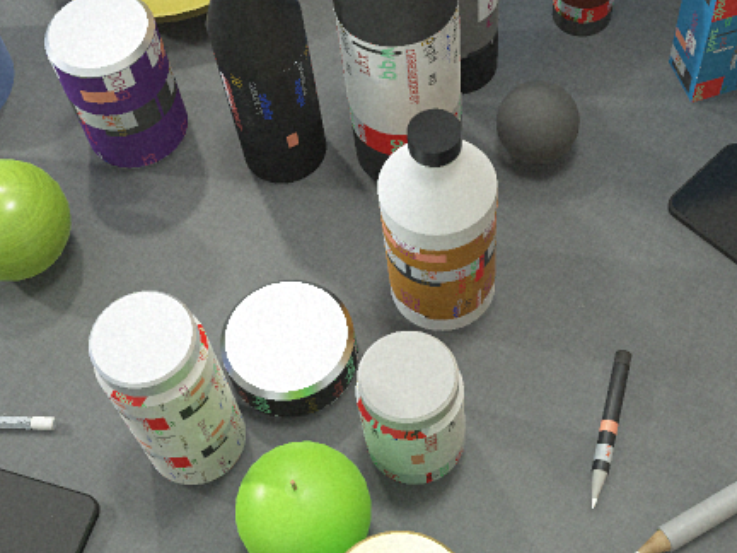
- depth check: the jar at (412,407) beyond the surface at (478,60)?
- No.
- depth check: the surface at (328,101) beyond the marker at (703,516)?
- Yes.
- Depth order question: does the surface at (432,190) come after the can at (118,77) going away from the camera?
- No.
